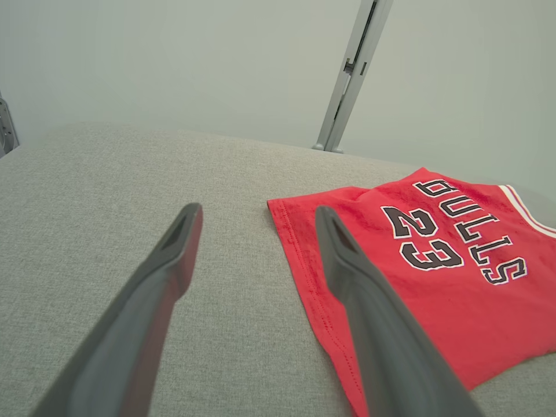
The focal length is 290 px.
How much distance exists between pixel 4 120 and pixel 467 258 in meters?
1.15

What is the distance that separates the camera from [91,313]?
0.704 ft

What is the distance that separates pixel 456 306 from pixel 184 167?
1.191ft

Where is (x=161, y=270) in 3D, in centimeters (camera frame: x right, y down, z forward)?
(-3.2, 1.7, 7.5)

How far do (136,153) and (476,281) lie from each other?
0.46m

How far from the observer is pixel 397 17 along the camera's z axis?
74.0 cm

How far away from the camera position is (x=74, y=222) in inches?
10.74

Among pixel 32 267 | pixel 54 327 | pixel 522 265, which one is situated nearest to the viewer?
pixel 54 327

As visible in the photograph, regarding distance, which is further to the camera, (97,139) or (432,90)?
(432,90)

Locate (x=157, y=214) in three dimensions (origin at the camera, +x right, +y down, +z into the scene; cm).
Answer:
(-13.5, 0.6, 30.6)

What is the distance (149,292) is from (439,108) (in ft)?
3.38

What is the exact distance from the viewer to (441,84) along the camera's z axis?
0.85 m

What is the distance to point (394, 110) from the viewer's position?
0.89 m

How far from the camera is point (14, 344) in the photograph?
184 millimetres

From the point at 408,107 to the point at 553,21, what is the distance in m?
0.42

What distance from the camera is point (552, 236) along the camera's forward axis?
39.9 centimetres

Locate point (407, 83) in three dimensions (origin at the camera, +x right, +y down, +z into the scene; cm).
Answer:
(37.7, -36.6, 84.3)

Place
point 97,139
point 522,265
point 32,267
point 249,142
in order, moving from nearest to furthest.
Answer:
point 32,267 → point 522,265 → point 97,139 → point 249,142

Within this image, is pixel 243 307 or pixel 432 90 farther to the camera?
pixel 432 90

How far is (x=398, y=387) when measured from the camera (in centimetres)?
5.5

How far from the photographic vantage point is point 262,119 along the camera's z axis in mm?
863

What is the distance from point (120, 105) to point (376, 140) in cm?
80.8

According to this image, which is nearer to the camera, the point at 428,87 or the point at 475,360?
the point at 475,360
